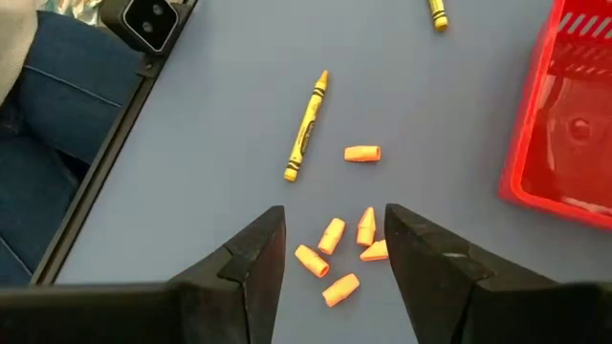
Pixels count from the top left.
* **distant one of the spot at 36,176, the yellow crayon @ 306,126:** The spot at 36,176.
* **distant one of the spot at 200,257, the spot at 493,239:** The spot at 200,257.
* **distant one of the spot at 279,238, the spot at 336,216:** The spot at 336,216.
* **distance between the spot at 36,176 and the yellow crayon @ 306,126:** 18 inches.
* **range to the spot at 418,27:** 10 inches.
